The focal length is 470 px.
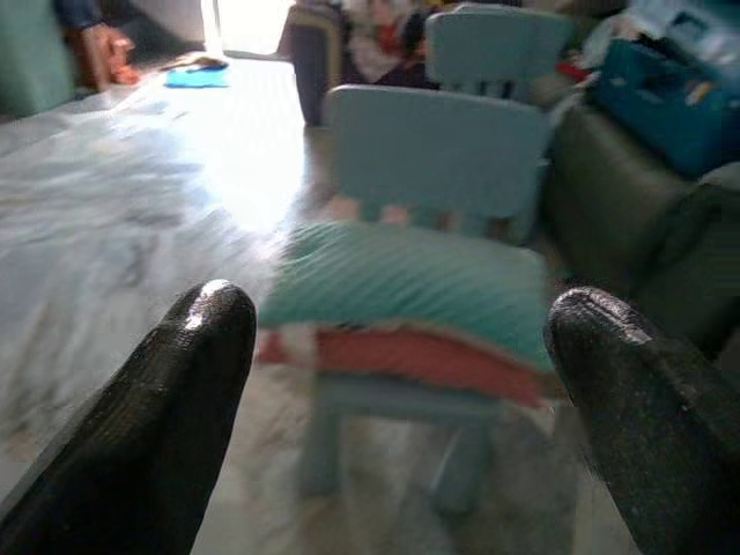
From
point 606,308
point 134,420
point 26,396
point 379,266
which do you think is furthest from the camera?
point 26,396

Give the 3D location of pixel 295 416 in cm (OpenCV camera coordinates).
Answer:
(-16.8, 29.8, 101.7)

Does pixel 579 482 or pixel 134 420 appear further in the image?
pixel 579 482

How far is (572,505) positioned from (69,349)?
3.769ft

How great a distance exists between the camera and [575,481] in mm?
950

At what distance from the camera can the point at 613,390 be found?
8.1cm

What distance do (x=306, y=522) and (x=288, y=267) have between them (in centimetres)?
47.6

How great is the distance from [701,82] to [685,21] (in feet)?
0.656

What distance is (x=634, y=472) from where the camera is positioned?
0.076 metres

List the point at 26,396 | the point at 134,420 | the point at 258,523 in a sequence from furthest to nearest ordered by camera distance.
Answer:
the point at 26,396 → the point at 258,523 → the point at 134,420

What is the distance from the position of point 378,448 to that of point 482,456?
247mm

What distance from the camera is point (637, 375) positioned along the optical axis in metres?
0.075

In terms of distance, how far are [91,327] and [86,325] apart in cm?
1.7

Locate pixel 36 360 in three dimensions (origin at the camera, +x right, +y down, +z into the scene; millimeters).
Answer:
(-772, 188, 1082)

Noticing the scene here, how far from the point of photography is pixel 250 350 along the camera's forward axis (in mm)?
104

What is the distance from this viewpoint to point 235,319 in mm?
91

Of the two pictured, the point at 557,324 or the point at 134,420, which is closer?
the point at 134,420

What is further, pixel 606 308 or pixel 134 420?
pixel 606 308

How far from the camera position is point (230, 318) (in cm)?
8.8

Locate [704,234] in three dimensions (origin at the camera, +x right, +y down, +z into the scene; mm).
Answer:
(644, -86, 918)

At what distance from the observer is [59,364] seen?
3.527 ft

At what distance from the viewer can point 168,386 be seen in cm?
6.7

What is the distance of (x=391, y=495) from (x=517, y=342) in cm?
43.7
